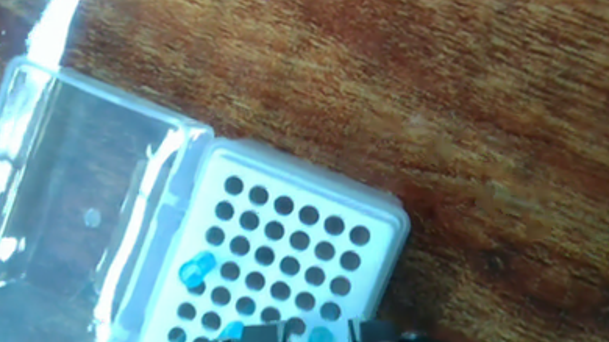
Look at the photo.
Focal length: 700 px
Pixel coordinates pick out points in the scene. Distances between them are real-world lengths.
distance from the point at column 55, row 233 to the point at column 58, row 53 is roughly 3 inches
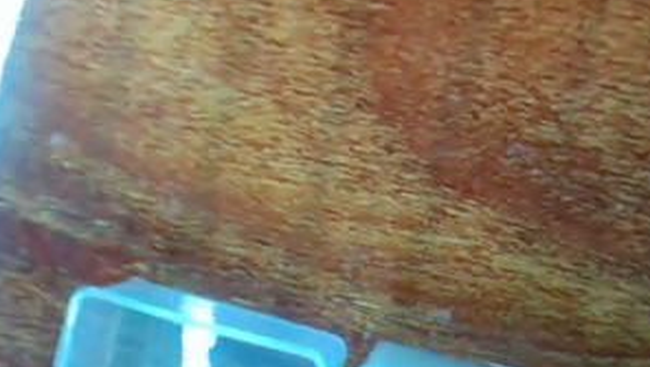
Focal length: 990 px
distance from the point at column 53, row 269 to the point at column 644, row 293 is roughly 8 inches
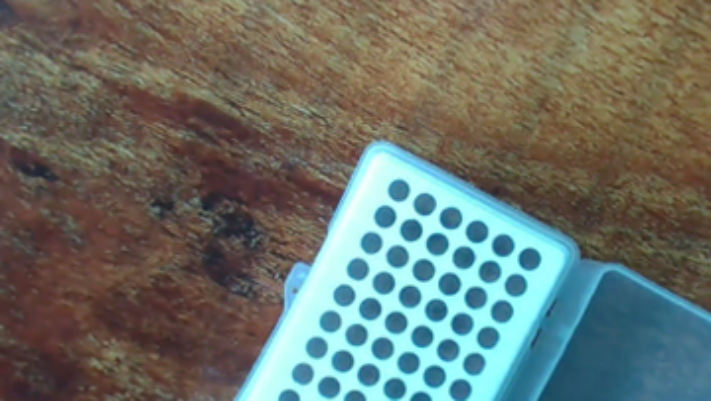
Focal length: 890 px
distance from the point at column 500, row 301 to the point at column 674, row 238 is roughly 4 inches
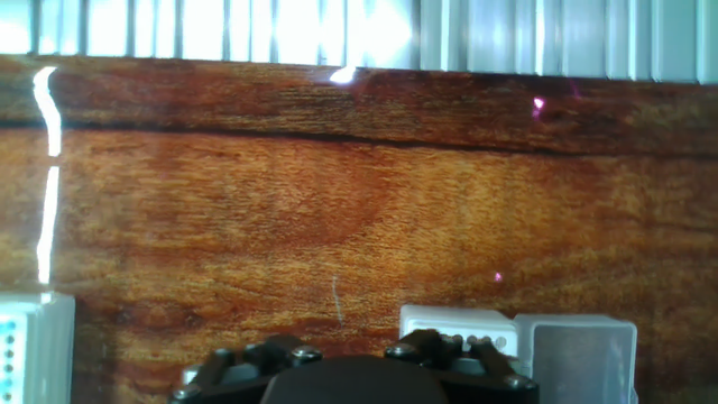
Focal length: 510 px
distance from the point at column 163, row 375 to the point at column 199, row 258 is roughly 4 inches
